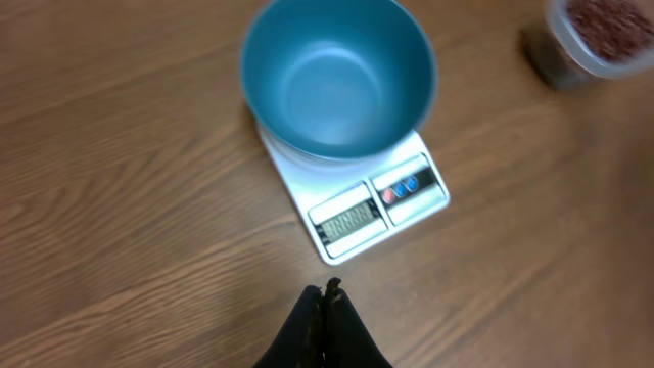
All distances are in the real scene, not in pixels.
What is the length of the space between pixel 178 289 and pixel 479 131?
14.64 inches

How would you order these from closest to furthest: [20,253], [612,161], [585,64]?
[20,253], [585,64], [612,161]

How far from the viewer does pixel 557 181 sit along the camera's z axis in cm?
38.8

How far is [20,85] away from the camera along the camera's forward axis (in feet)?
1.144

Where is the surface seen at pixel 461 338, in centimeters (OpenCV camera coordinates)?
(13.7, 15.8, 33.8)

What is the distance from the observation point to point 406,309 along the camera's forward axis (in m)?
0.339

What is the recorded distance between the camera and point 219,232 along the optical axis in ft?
1.104

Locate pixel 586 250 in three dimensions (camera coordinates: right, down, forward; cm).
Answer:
(29.3, 7.5, 37.3)

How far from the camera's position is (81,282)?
0.314m

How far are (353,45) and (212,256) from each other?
0.256m

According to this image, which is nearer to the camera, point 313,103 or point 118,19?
point 313,103

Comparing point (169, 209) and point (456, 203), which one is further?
point (456, 203)

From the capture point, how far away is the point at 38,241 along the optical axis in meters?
0.318

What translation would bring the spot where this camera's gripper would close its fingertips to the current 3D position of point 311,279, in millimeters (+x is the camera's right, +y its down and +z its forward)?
(-16, 62, 241)

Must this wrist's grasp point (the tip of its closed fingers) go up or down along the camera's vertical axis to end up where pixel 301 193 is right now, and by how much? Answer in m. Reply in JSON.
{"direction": "up", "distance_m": 0.025}

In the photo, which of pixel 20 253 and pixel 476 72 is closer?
pixel 20 253

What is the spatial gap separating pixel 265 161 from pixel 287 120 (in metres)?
0.058

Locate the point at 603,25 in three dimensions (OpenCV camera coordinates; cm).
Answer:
(32.9, -19.1, 39.3)

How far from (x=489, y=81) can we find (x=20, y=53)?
535 millimetres

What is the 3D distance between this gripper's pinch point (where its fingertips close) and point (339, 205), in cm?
24.0

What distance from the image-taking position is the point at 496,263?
359 mm

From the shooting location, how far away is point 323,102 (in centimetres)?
33.4

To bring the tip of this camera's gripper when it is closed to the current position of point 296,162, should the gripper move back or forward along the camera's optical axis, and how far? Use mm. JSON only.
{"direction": "forward", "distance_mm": 237}

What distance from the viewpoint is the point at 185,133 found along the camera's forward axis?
355mm

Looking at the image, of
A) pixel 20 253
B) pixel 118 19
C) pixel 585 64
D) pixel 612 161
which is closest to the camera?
pixel 20 253

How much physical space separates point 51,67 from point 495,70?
0.512 m
